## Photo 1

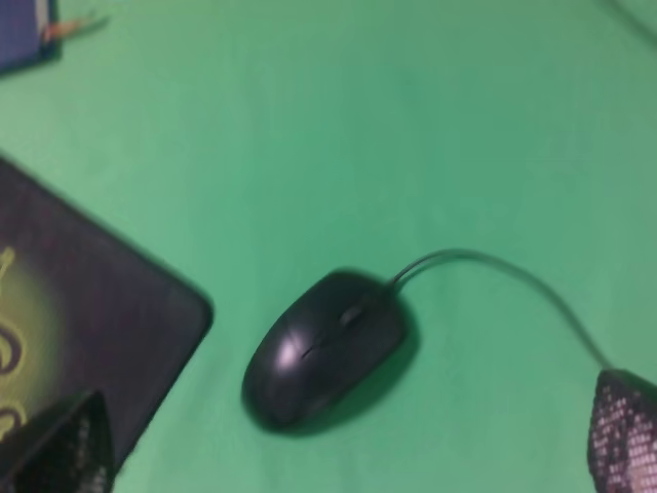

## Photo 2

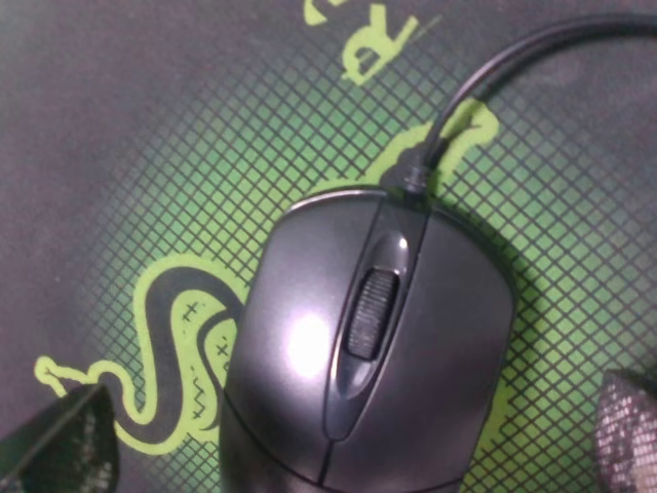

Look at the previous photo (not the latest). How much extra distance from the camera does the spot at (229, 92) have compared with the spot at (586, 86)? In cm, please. 6.6 cm.
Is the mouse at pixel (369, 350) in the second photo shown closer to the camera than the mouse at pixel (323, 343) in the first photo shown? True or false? True.
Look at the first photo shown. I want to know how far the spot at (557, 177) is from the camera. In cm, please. 36.1 cm.
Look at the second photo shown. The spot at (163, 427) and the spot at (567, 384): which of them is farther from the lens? The spot at (163, 427).
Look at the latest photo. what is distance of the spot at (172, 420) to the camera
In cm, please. 18.5 cm.
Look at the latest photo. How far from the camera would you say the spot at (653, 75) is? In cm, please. 12.9 cm.
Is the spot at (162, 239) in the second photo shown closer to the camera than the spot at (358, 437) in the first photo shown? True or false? True.
